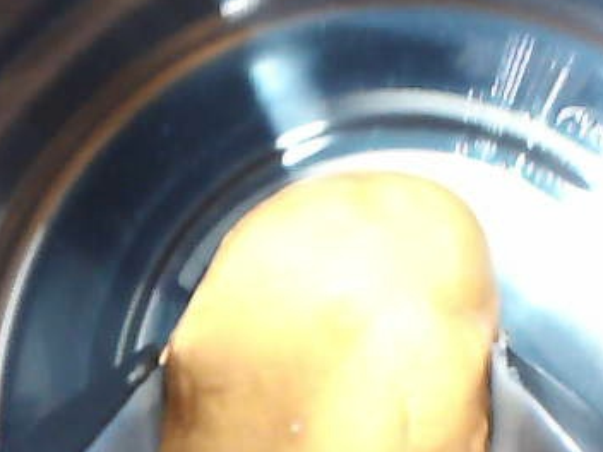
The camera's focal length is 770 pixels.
How much further away from here is the point at (124, 336) than the orange-brown potato at (338, 356) in cm? No need to be exact.
Answer: 6 centimetres
The point at (590, 358) vs the point at (379, 187), which is nearer the lens?
Answer: The point at (379, 187)
How far back from the lens is the point at (504, 235) in cm? No need to be exact.
Answer: 20 centimetres
Tell me if the point at (343, 206) is beyond 9.8 centimetres from the camera. (Y/N)
Answer: Y
Tell me the distance from the viewpoint to the point at (197, 413). [cm] No need to be exact.
Answer: 13 centimetres
The point at (444, 305) is how far from the camera in cm? No need to be exact.
Answer: 13 centimetres
Please compute the straight-line distance between the orange-brown potato at (338, 356) and the point at (379, 187). [cm] No need to be exact.
Answer: 3 centimetres
